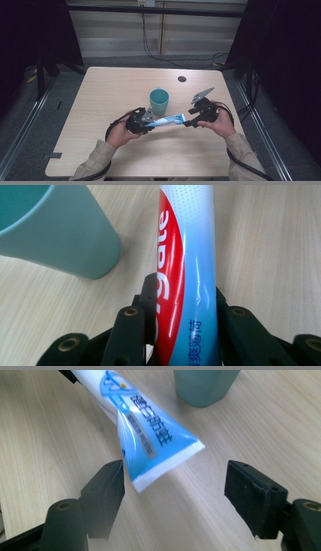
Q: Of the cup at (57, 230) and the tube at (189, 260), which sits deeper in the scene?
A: the cup
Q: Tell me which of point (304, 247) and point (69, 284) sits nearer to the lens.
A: point (304, 247)
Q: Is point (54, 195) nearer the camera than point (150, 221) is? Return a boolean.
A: true
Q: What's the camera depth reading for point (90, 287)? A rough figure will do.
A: about 7 in
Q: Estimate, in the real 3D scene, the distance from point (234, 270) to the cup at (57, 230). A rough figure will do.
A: about 6 in
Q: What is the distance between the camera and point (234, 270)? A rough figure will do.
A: about 6 in
